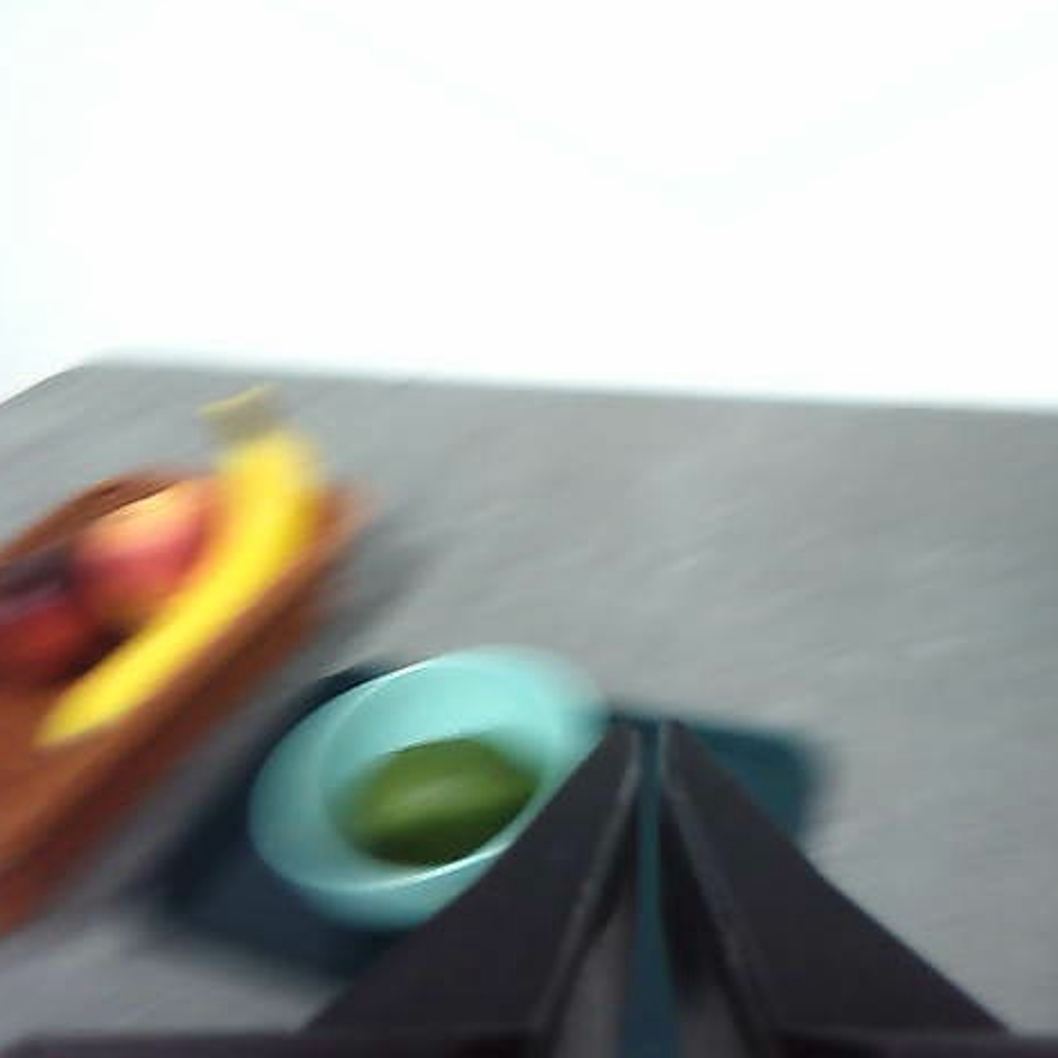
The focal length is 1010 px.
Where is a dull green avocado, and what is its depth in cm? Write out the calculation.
Pixel: (438, 799)
Endpoints: (364, 853), (503, 753)
Apparent size = √((503 − 364)² + (853 − 753)²) = 171 px
Physical size ≈ 6.5 cm
Depth = focal length × physical size / apparent size = 1010 × 6.5 / 171 = 38.4 cm
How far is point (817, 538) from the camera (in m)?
0.614
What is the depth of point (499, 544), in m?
0.644
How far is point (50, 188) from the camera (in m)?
0.906
